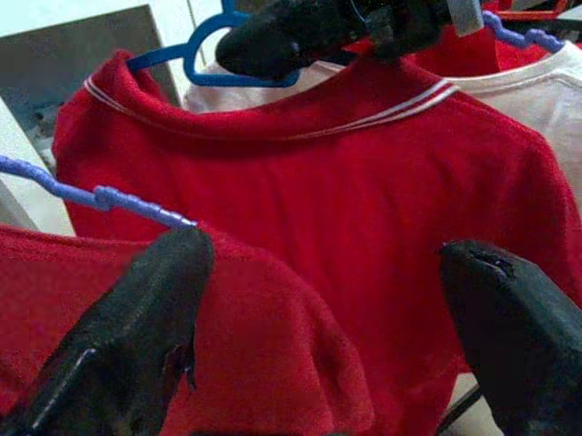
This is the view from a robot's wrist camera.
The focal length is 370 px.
Prompt: Which object, pixel (142, 283) or pixel (535, 113), has more distance to the camera?
Response: pixel (535, 113)

Prompt: How much further away from here is pixel (382, 124) than pixel (547, 295)? Round it. Don't use digits.
Response: fourteen centimetres

Prompt: I'd like the distance from the camera to pixel (256, 183). Round it. Don't use digits.
Response: twenty-two centimetres

Prompt: is the camera less than 42 centimetres away from pixel (316, 206)
Response: yes

